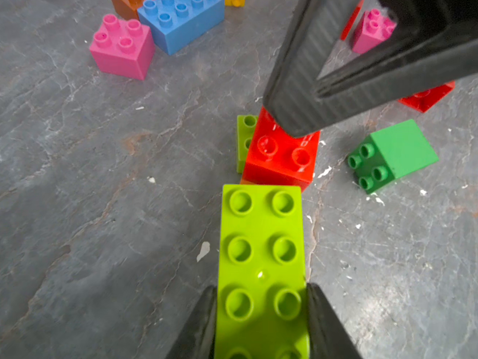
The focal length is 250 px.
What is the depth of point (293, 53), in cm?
7.6
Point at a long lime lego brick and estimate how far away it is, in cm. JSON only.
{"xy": [247, 122], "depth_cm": 16.2}
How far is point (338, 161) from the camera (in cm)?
18.6
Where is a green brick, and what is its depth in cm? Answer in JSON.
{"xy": [261, 335], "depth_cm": 8.0}
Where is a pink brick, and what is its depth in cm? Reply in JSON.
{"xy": [121, 47], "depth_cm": 16.4}
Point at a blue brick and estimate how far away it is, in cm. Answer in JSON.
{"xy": [186, 11], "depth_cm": 18.7}
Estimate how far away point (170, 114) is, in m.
0.178
